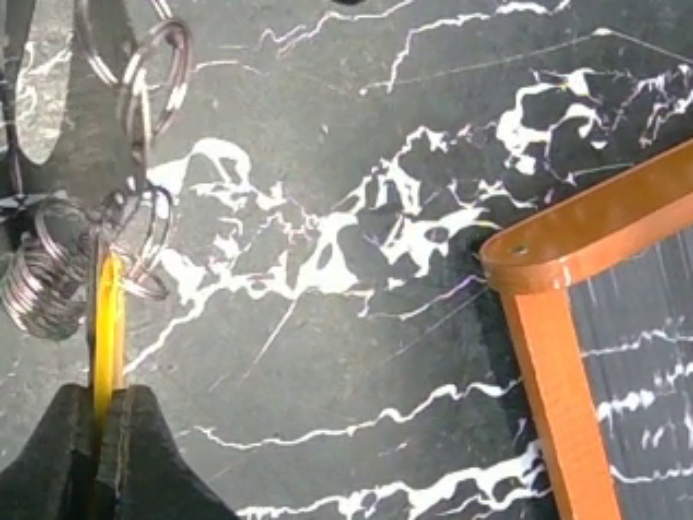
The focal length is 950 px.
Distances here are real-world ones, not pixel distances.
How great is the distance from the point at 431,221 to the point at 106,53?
12.8 centimetres

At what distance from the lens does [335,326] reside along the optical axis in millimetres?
333

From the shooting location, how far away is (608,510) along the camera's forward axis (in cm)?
37.0

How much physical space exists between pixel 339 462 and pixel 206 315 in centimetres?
7.7

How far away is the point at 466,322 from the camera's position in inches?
14.04

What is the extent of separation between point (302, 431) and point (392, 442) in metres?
0.036

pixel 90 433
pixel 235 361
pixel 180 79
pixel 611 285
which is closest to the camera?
pixel 90 433

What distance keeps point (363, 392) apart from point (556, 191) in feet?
0.330

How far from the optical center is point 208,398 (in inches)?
12.50

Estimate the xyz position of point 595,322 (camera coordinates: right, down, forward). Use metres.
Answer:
(0.091, 0.024, 0.382)

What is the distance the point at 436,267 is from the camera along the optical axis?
347mm

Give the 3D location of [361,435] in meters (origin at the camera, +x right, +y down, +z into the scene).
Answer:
(0.004, 0.063, 0.346)

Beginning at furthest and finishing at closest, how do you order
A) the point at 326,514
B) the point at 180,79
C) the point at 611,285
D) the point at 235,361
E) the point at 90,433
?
1. the point at 611,285
2. the point at 326,514
3. the point at 235,361
4. the point at 180,79
5. the point at 90,433

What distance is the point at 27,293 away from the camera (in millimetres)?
284

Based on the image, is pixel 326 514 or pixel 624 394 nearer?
pixel 326 514

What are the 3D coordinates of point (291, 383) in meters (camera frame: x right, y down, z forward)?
(-0.020, 0.043, 0.330)

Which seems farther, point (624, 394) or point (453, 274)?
point (624, 394)

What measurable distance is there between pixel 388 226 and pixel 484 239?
0.127 ft

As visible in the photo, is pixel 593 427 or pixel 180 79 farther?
pixel 593 427

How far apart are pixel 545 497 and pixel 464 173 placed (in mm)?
135

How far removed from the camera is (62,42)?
0.276m

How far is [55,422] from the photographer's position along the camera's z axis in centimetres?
11.6

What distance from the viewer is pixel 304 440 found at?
1.103 feet
